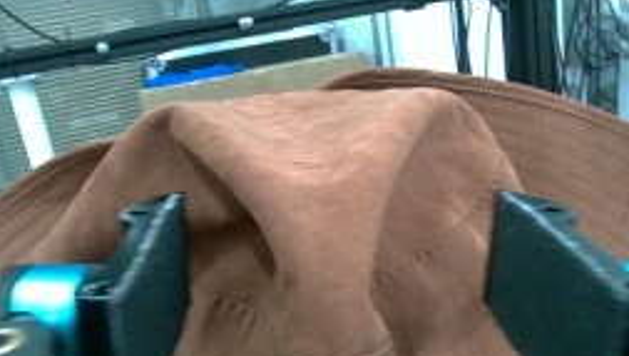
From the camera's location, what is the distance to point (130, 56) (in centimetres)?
87.6

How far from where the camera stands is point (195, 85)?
5.630 feet

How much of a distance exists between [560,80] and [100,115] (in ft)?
5.447

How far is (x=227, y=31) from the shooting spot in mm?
943

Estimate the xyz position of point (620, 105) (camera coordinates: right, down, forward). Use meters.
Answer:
(1.473, -0.344, 2.718)

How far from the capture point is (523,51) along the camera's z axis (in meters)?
1.211

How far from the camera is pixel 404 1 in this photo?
1099mm

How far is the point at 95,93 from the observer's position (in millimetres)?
2118

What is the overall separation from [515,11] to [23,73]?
3.147ft

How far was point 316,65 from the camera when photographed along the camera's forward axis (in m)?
1.790

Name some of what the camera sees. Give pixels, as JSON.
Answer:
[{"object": "hat", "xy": [341, 185]}]

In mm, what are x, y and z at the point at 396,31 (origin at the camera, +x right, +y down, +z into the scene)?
(253, -456, 1739)

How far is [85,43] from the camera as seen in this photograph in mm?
844
